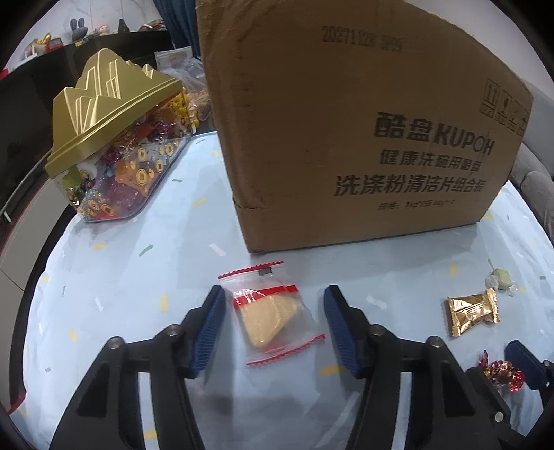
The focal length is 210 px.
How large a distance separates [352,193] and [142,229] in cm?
18.0

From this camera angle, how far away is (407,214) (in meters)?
0.124

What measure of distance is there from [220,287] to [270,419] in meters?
0.081

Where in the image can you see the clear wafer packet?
[275, 317]

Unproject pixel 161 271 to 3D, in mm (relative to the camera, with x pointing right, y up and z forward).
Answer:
(-85, -27, 142)

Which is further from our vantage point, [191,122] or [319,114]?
[191,122]

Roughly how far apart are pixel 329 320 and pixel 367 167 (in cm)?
8.1

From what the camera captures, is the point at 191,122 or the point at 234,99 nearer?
the point at 234,99

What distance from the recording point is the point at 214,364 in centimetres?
10.1

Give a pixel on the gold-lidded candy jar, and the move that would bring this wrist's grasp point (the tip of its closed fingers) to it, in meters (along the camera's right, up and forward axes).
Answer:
(115,153), offset (-0.151, 0.113, 0.018)

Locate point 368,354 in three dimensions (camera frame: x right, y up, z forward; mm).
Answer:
(35, -44, 65)

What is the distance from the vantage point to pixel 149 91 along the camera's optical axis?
0.175 meters

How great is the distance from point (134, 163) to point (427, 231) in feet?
0.927

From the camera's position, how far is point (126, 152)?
0.529 ft

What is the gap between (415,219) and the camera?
12.9 centimetres

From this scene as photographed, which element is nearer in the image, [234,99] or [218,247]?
[234,99]

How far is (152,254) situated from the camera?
15.4 cm

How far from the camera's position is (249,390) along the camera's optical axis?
0.297ft

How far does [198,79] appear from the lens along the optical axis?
1.281ft
